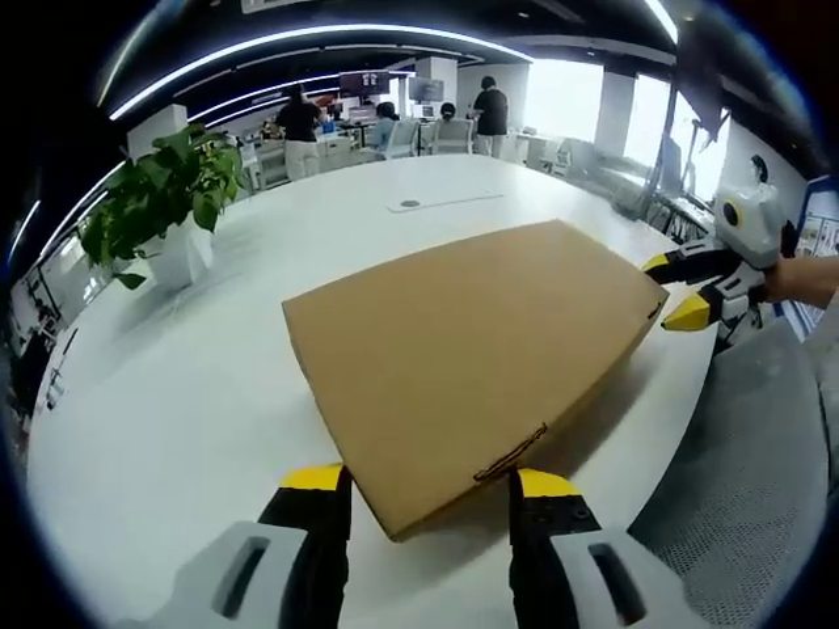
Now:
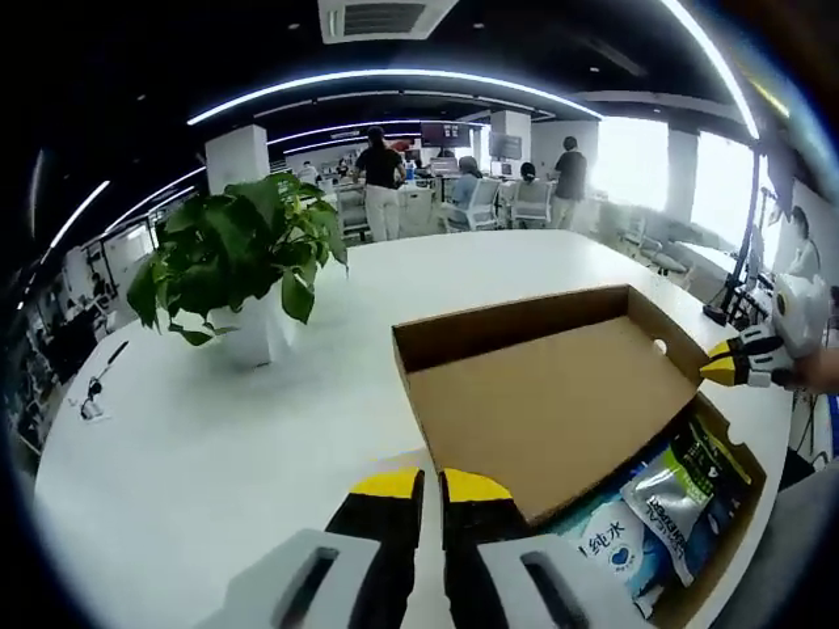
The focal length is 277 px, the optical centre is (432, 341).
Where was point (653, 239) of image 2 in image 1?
[580, 168]
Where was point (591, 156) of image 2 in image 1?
[520, 96]
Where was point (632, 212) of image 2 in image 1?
[561, 147]
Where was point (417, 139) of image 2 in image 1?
[339, 93]
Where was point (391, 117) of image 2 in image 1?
[312, 75]
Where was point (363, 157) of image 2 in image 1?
[282, 114]
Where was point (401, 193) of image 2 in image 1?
[321, 144]
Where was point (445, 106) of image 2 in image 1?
[367, 58]
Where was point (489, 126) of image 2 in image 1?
[414, 73]
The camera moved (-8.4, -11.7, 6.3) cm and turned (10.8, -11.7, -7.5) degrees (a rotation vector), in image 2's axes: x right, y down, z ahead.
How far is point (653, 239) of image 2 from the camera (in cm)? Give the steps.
Same point in image 1: (580, 168)
Lens distortion: too large to triangulate
Depth by eye ≈ 203.7 cm
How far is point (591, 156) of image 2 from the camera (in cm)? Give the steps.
Same point in image 1: (520, 96)
Lens distortion: too large to triangulate
Depth by eye ≈ 357.3 cm
